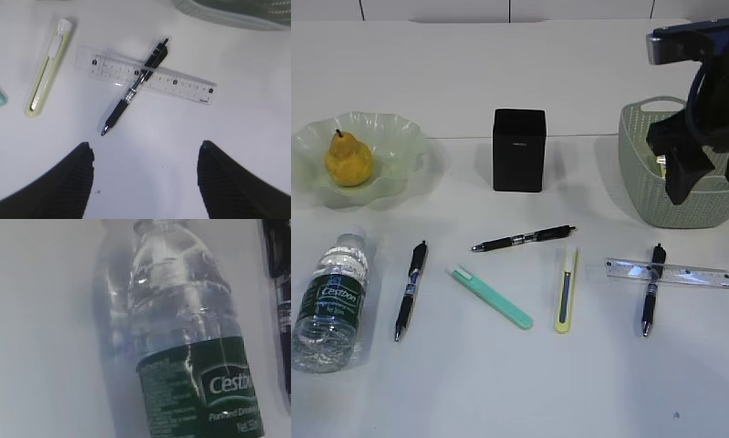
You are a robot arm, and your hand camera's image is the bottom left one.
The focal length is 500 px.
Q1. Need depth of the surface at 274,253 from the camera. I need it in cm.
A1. 33.9 cm

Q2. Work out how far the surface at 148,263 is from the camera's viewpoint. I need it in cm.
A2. 29.0 cm

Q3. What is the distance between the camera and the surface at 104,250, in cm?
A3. 32.1 cm

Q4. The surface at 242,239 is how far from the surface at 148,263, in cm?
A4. 8.2 cm

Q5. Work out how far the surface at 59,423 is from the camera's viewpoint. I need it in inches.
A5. 11.7 in

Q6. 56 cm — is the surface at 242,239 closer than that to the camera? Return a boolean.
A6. True

